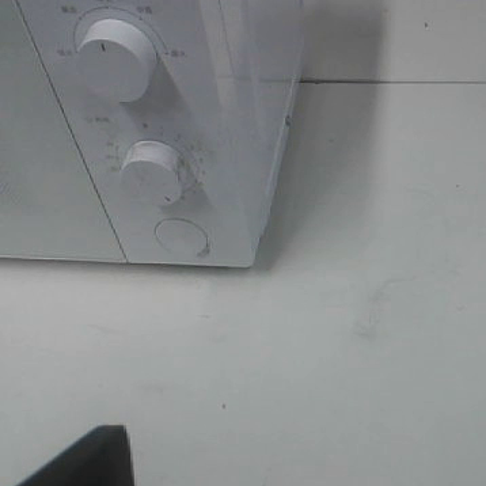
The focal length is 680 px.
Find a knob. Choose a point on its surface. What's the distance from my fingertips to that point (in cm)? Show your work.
Where the fingertips would meet: at (327, 473), depth ≈ 12.0 cm
Knob: at (116, 53), depth ≈ 33.6 cm
Forward = object depth - fingertip depth = 33.6 - 12.0 = 21.6 cm
Right of the fingertips ≈ -10.4 cm
Down from the fingertips ≈ -15.1 cm
Distance = sqrt(forward^2 + right^2 + down^2) = sqrt(21.6^2 + (-10.4)^2 + (-15.1)^2) = 28.3 cm
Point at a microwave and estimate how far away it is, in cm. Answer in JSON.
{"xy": [68, 128], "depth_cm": 39.7}
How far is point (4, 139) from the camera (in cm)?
40.9
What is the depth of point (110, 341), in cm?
46.6
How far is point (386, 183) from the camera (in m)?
0.55
